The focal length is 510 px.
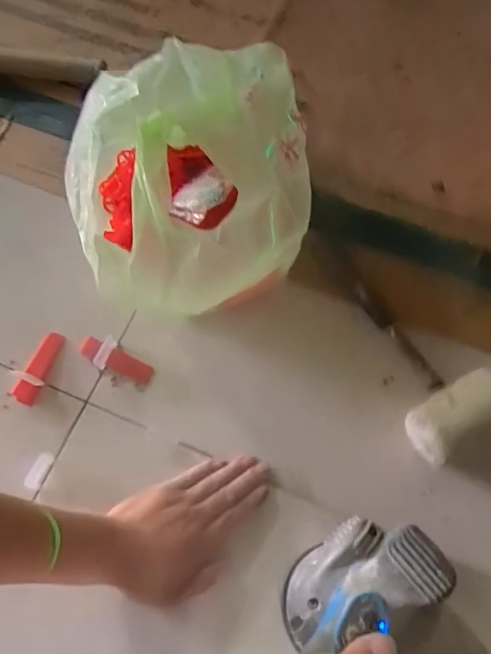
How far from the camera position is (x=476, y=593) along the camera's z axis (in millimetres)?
516

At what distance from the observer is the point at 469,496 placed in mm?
535

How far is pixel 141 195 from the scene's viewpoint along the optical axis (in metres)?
0.413

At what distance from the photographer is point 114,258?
18.93 inches

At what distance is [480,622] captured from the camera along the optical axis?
50.7 centimetres

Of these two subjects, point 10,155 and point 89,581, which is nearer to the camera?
point 89,581

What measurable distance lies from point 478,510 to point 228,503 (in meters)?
0.265

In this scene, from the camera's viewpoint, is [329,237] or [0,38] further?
[0,38]

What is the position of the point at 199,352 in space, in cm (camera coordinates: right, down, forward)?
(-5.4, 3.0, 59.4)

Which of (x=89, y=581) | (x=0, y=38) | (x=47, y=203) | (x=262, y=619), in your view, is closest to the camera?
(x=89, y=581)

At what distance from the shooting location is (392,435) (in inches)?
21.89

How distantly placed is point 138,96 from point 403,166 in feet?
1.277

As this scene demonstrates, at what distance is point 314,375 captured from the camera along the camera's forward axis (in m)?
0.587

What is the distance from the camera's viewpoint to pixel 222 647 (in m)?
0.505

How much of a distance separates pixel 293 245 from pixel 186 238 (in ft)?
0.527

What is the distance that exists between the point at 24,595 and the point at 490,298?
620 mm

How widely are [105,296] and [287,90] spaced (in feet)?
1.009

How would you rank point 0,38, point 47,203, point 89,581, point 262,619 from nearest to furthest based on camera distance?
point 89,581, point 262,619, point 47,203, point 0,38

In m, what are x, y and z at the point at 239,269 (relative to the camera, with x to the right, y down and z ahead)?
(-0.006, -0.056, 0.492)

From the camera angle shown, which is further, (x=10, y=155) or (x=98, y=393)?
(x=10, y=155)

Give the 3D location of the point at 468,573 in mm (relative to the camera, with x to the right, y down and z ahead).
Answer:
(230, 254, 521)

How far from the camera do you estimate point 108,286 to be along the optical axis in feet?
1.688

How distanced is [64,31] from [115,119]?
44.8 cm
